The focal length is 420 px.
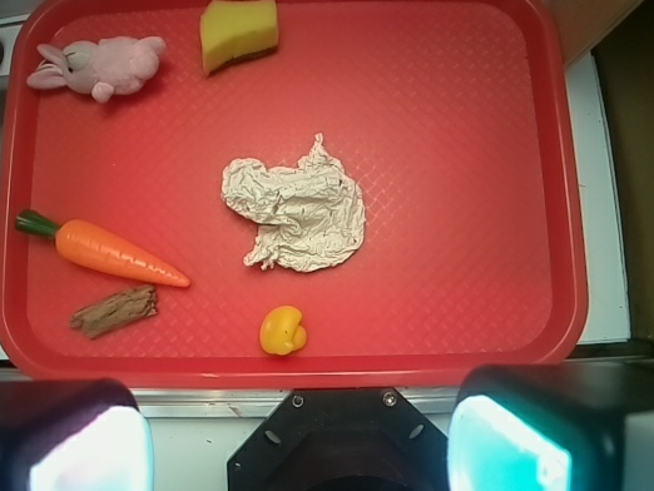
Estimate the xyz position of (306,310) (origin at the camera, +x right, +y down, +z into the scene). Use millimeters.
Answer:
(-14, 44, 282)

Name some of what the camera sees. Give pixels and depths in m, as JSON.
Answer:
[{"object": "toy carrot", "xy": [112, 252], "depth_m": 0.268}, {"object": "tray", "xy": [558, 177], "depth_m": 0.297}, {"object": "yellow sponge", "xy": [241, 34], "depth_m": 0.283}, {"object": "small yellow duck", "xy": [281, 332], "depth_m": 0.261}, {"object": "pink bunny", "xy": [98, 67], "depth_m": 0.274}]

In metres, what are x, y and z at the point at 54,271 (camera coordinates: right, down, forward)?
(-0.196, 0.018, 0.277)

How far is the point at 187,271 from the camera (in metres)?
0.282

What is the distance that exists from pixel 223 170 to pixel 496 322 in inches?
8.37

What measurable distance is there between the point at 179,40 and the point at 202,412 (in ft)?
0.904

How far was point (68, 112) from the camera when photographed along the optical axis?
0.958 ft

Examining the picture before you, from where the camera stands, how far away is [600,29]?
0.887 ft

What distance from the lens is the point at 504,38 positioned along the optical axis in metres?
0.319

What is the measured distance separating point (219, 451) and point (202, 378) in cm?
5.6

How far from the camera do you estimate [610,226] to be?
0.310m

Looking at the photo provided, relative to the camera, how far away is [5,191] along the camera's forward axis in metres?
0.268

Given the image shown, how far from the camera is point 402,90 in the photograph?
0.307m

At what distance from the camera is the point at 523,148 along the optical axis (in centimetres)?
30.8

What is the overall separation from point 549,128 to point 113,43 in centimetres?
31.7
